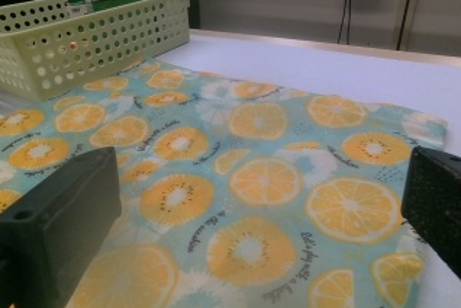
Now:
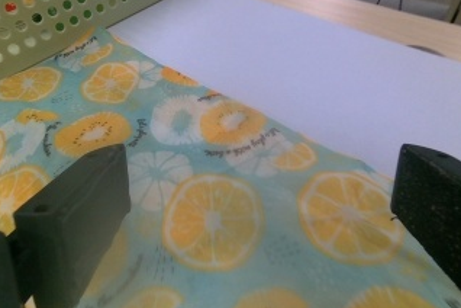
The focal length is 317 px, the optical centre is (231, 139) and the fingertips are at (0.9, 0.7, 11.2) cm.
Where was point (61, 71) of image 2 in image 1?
[127, 78]
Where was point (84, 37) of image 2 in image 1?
[137, 60]
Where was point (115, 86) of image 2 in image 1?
[169, 81]
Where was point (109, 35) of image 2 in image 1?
[154, 59]
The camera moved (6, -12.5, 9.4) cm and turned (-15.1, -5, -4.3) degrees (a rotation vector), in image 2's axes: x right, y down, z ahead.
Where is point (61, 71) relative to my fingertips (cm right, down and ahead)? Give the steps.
Same point in image 1: (127, 78)
Lens distortion: small
Corrected for the turn = (127, 78) rotated by (15.1, 5, 4.3) degrees = (157, -20)
Disparity in x = 157 - 61 = 96 px
Pixels from centre = 157 - 231 = -74 px
Depth = (focal length · move right - pixels from centre · move ahead) / disparity = (317 · 6 - (-74) · 9.4) / 96 = (1902 - (-695.6)) / 96 = 2597.6 / 96 = 27.1 cm
Right of the camera ≈ -14.7 cm
Down from the camera ≈ -5.8 cm
From the fingertips = (right, down, depth) - fingertips = (-14.7, -5.8, 27.1) - (0.9, 0.7, 11.2) = (-15.6, -6.5, 15.9) cm
Would closing now pinch that exact spot? no
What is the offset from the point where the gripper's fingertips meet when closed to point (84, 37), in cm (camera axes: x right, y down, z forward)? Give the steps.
Same point in image 1: (137, 60)
Lens distortion: small
Corrected for the turn = (137, 60) rotated by (15.1, 5, 4.3) degrees = (168, -41)
Disparity in x = 168 - 84 = 84 px
Pixels from centre = 168 - 231 = -63 px
Depth = (focal length · move right - pixels from centre · move ahead) / disparity = (317 · 6 - (-63) · 9.4) / 84 = (1902 - (-592.2)) / 84 = 2494.2 / 84 = 29.7 cm
Right of the camera = (x - centre x) · depth / focal length = (84 - 231) · 29.7 / 317 = -13.8 cm
Down from the camera = (y - centre y) · depth / focal length = (37 - 139) · 29.7 / 317 = -9.6 cm
From the fingertips = (right, down, depth) - fingertips = (-13.8, -9.6, 29.7) - (0.9, 0.7, 11.2) = (-14.7, -10.3, 18.5) cm
Would closing now pinch that exact spot? no
